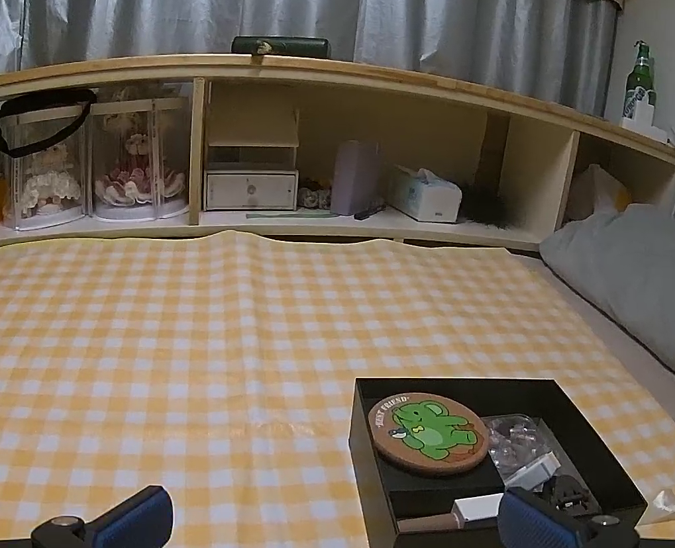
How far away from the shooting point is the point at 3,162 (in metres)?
0.750

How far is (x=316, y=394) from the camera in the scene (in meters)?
0.480

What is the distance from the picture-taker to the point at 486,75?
1121 mm

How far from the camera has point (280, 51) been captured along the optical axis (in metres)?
0.773

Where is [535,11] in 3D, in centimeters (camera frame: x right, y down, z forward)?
(48.1, -68.5, 104.8)

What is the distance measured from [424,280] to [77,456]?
1.762 feet

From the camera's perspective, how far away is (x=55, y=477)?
32.5 cm

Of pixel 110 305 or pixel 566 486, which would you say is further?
pixel 110 305

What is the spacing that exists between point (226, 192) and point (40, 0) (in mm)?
678

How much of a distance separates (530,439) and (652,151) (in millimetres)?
857

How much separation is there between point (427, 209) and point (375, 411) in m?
0.633

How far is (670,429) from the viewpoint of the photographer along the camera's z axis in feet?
1.557

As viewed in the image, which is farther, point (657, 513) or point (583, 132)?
point (583, 132)

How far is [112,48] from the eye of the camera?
2.918 feet

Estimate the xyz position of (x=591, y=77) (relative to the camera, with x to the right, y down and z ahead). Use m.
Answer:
(0.680, -0.574, 1.161)

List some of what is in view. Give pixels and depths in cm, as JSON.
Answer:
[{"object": "small white block", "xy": [477, 509], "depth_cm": 28.5}]

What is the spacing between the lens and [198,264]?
0.701m

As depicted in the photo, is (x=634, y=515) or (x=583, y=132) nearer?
(x=634, y=515)
